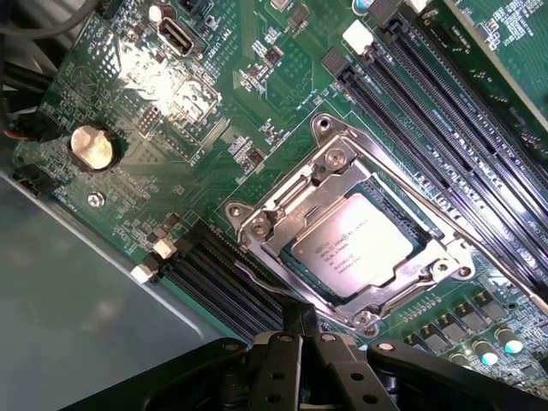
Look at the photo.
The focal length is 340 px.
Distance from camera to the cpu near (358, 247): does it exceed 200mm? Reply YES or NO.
NO
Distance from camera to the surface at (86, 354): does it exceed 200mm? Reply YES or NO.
NO
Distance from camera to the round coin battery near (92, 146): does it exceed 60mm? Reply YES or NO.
YES
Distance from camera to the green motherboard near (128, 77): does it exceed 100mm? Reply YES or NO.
YES
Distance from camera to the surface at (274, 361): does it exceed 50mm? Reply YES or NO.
YES
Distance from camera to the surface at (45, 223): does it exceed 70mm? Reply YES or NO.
YES
